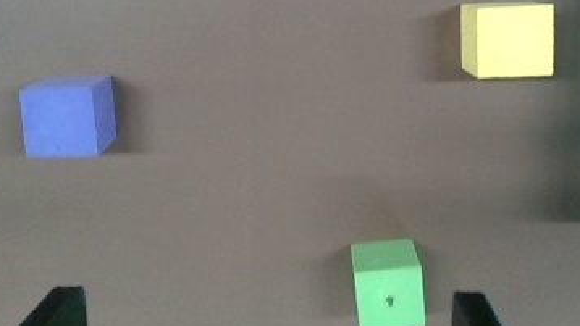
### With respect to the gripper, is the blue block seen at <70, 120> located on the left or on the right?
Left

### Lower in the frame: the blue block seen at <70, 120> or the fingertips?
The fingertips

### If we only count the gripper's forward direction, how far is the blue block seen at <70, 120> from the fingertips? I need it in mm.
366 mm

